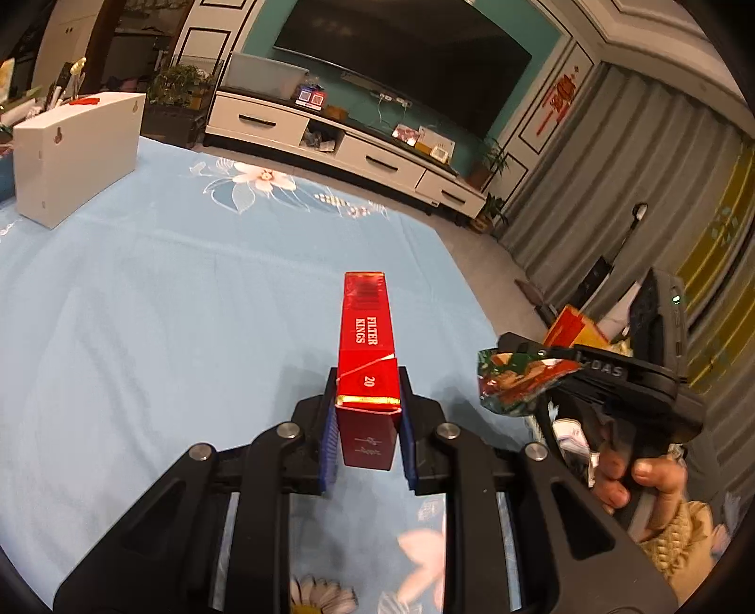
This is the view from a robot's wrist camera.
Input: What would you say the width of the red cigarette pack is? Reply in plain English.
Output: Roughly 0.9 inches.
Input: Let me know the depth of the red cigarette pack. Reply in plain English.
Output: 3.9 inches from the camera.
